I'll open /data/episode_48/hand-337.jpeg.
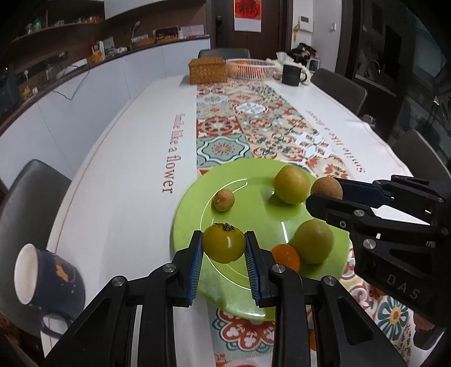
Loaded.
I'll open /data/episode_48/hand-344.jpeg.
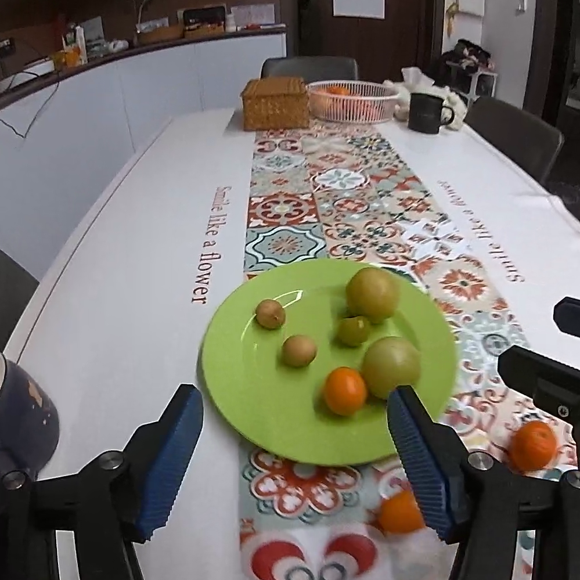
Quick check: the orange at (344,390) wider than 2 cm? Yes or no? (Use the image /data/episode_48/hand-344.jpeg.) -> Yes.
